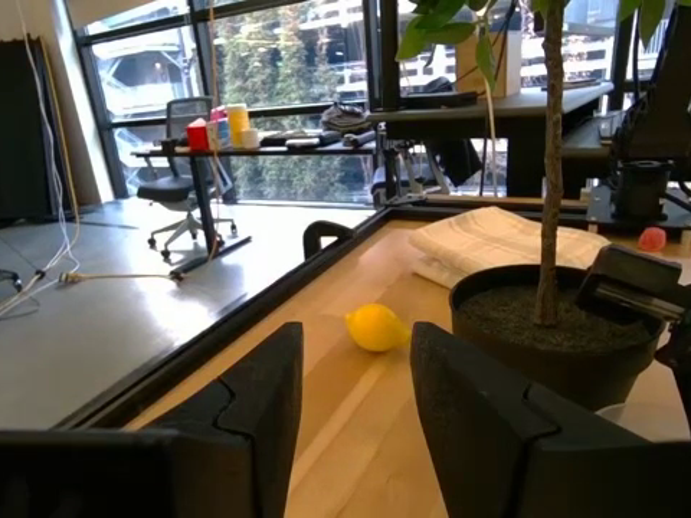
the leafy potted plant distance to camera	24.2 centimeters
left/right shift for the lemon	4.4 centimeters to the right
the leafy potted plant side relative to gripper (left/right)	right
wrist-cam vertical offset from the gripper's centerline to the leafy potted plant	7.2 centimeters down
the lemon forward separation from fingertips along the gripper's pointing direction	27.7 centimeters
